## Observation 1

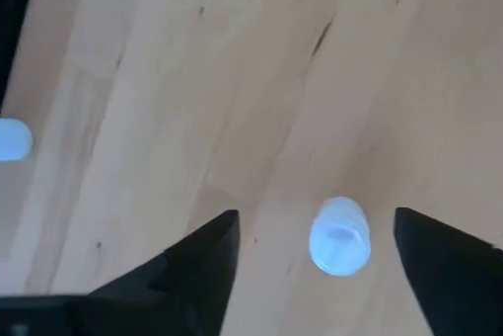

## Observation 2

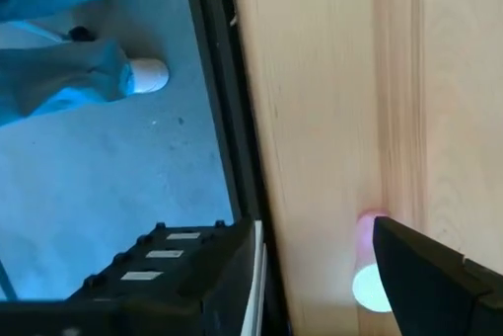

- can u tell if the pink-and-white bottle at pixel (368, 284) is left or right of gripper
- Right
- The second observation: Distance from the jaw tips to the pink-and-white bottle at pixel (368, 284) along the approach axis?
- About 24 mm
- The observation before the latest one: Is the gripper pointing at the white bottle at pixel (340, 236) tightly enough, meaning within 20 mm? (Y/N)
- N
